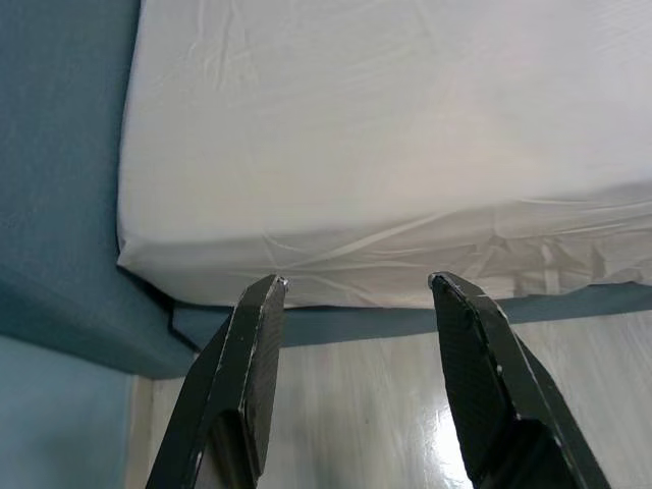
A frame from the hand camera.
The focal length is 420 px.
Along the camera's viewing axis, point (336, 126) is 48.7 centimetres out.
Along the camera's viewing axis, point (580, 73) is 48.1 centimetres out.
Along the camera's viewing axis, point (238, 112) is 51.7 centimetres out.
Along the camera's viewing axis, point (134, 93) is 56.3 centimetres out.
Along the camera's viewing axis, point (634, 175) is 41.3 centimetres out.
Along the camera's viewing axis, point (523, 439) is 6.8 centimetres out.
